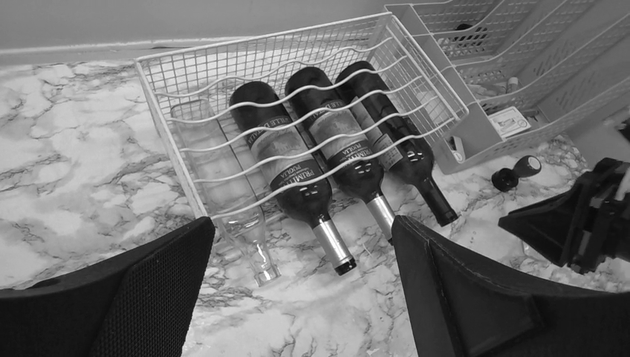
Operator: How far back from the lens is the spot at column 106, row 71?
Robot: around 0.494 m
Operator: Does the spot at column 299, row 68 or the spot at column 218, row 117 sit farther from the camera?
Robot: the spot at column 299, row 68
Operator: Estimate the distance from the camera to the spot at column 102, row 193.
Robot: around 0.416 m
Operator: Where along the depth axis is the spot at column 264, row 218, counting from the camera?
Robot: around 0.452 m
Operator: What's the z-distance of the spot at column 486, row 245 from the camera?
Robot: around 0.531 m
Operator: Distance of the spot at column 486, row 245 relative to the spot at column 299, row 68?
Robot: around 0.447 m
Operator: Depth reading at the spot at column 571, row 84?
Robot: around 0.631 m
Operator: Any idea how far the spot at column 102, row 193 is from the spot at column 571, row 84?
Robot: around 0.840 m
